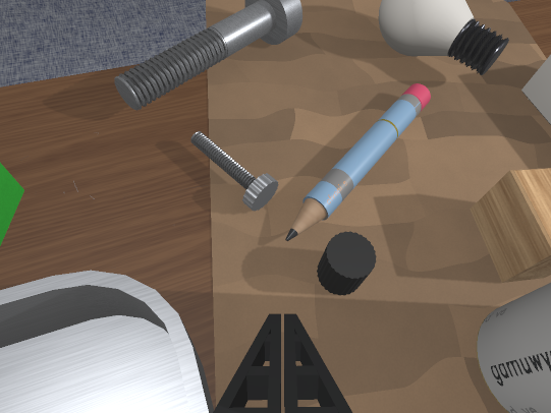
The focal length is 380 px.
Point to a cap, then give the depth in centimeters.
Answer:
(345, 262), 16.2 centimeters

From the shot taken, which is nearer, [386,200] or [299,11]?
[386,200]

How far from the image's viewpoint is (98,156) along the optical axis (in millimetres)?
207

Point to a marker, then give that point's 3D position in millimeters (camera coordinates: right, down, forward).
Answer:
(360, 160), at (45, -24, 200)

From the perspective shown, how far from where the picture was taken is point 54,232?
183 millimetres

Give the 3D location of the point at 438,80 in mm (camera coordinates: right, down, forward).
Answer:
(113, -87, 262)

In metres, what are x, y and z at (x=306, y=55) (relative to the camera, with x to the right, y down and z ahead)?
(0.021, -0.104, 0.263)

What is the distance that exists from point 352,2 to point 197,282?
0.25m

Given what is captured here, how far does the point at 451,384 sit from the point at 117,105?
224 millimetres

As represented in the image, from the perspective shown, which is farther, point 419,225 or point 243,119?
point 243,119

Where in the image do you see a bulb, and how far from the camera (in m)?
(436, 20), 0.232 m

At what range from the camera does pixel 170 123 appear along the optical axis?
22.3 cm

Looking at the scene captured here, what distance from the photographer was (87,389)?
0.15 meters

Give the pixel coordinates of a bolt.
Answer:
[255,187]

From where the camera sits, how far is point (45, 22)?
5.430ft

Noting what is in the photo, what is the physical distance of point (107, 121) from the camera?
22.0 cm

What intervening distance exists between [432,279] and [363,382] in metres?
0.06

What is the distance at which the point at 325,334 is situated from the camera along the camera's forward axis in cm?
16.9

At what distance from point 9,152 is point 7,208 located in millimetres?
39

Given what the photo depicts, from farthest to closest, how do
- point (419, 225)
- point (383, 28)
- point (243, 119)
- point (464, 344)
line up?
point (383, 28) → point (243, 119) → point (419, 225) → point (464, 344)

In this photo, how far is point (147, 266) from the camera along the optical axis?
17.9 cm

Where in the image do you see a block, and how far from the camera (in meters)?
(533, 225), 0.165 meters
